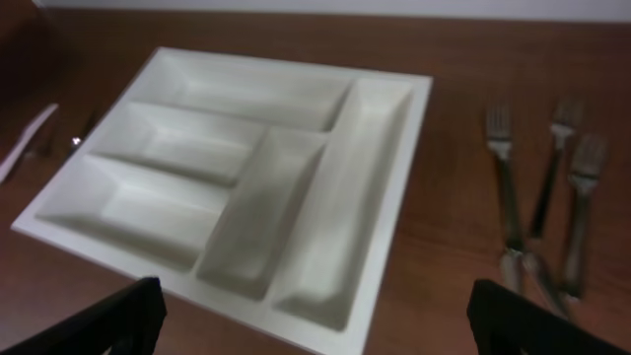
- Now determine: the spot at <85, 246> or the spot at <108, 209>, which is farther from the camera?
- Comparing how far the spot at <85, 246> and the spot at <108, 209> are from the camera, the farther is the spot at <108, 209>.
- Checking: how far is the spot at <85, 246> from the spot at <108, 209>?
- The spot at <85, 246> and the spot at <108, 209> sit about 3.8 inches from each other.
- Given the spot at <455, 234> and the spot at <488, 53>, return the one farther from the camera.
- Comparing how far the spot at <455, 234> and the spot at <488, 53> are from the camera, the farther is the spot at <488, 53>.
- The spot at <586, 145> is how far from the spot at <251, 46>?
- The segment joining the spot at <251, 46> and the spot at <586, 145> has a length of 20.4 inches.
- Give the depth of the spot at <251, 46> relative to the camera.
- Along the camera's viewing axis, the spot at <251, 46> is 22.8 inches out.
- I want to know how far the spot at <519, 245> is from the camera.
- From the viewpoint of this photo, the spot at <519, 245> is 12.7 inches away.
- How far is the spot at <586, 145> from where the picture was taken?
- From the viewpoint of this photo, the spot at <586, 145> is 14.5 inches away.
